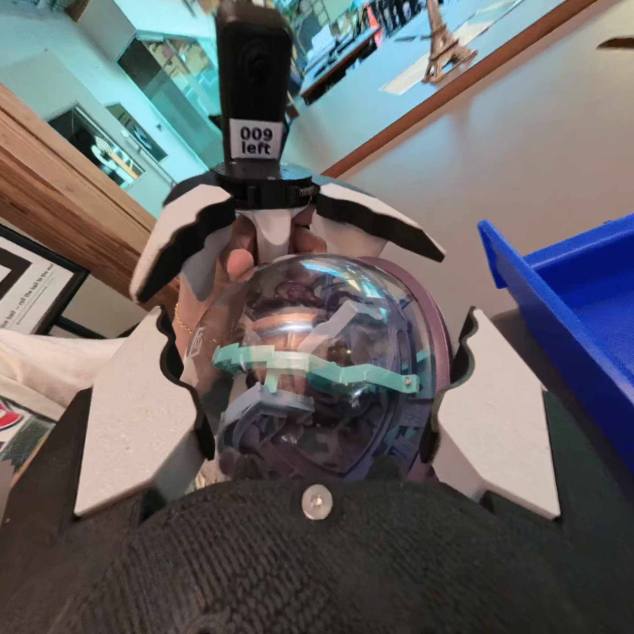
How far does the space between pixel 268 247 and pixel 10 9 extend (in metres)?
5.229

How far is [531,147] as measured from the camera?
30.8 centimetres

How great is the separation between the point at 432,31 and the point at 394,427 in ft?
2.457

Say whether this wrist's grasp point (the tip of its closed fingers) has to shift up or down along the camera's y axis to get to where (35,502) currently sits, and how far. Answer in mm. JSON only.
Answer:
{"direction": "down", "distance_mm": 51}

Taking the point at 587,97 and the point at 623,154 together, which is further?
the point at 587,97

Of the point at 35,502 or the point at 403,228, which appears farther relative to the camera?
the point at 403,228

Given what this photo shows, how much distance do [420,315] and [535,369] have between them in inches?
4.54

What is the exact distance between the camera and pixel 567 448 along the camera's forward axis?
0.063m

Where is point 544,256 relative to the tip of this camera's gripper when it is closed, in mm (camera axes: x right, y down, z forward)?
(142, -23, 14)

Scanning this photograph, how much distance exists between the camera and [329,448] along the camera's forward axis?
0.111m

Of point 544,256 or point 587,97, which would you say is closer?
point 544,256

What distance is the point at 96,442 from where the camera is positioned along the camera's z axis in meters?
0.063

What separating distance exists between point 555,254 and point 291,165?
196 millimetres

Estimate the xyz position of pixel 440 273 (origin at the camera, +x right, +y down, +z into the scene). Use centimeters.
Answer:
(12.6, -4.4, 27.1)

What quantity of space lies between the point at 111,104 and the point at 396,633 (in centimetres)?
534.0

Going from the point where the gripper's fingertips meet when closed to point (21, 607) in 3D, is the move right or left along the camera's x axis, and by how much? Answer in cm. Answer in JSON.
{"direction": "left", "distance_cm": 4.6}

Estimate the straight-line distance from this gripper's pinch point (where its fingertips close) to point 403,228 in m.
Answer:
0.068

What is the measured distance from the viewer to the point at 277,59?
164mm

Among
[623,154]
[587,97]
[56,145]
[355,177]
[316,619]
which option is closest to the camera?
[316,619]

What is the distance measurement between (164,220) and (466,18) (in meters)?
1.052

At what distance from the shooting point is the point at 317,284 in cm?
13.9

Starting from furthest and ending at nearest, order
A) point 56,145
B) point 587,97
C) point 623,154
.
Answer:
point 56,145
point 587,97
point 623,154

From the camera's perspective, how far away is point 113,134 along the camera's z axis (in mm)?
3121

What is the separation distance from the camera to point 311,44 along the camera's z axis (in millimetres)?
4251

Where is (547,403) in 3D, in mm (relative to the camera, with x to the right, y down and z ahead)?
(64, 24, 74)

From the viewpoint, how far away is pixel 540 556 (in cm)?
4.6

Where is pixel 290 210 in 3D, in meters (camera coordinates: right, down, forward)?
(-0.020, -0.081, 0.202)
